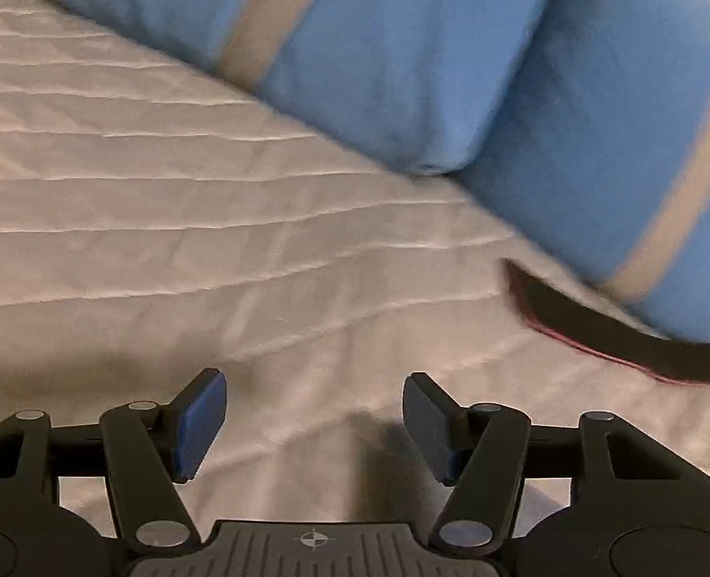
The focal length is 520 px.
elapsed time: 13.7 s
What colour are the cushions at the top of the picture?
They are blue, with beige stripes.

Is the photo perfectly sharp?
No, it looks somewhat soft and blurry, especially toward the right side.

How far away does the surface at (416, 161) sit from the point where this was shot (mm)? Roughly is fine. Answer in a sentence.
The distance from the camera to the surface at (416, 161) is 400 mm.

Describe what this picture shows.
A black two-fingered gripper is held open over a quilted surface, with striped cushions along the top and a dark, flat item with a reddish edge at the right.

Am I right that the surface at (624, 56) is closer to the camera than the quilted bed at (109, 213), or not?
Nope.

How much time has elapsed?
13.7 seconds

